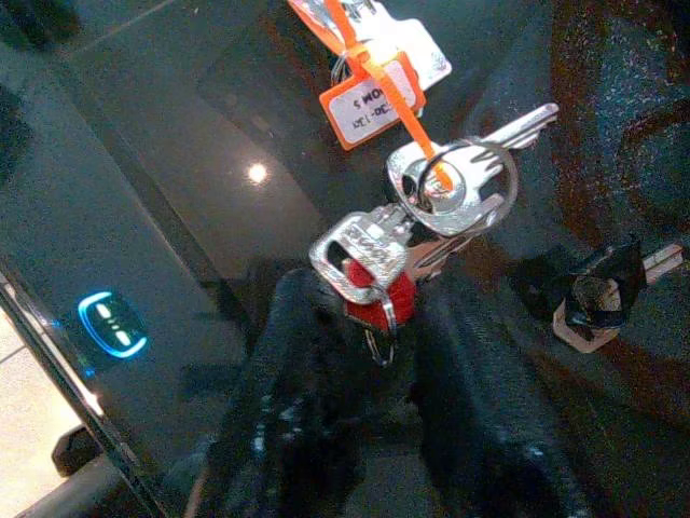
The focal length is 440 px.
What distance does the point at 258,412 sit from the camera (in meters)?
0.062

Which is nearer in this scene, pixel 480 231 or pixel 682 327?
pixel 480 231

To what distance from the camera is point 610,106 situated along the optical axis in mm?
132

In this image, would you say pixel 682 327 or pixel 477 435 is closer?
pixel 477 435

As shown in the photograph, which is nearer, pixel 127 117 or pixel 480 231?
pixel 480 231

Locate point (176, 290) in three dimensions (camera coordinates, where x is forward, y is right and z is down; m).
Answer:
(0.122, -0.047, 0.010)

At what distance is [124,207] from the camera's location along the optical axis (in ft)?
0.402

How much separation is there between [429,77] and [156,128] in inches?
3.06

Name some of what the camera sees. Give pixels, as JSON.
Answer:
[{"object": "black glass table", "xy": [163, 161]}]

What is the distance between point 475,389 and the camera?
0.063m

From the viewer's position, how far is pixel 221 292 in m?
0.121

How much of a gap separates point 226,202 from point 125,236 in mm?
29

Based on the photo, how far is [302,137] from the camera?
0.417 feet

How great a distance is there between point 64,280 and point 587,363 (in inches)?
5.89

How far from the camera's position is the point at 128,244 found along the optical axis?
4.79 inches

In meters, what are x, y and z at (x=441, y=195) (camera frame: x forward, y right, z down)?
(0.096, 0.021, -0.013)

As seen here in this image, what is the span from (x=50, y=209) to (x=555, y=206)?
14.4cm

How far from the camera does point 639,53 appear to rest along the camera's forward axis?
0.134m
